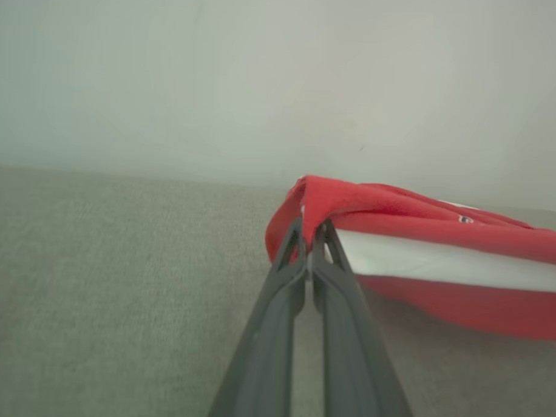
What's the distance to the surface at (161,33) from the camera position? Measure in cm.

35.0 centimetres

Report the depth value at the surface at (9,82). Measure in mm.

349 millimetres

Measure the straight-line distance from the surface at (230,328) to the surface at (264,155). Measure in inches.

12.8 inches

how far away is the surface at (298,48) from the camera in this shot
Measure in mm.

383 millimetres

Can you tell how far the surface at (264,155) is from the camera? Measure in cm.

46.1 centimetres

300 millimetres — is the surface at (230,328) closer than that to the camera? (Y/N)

Y

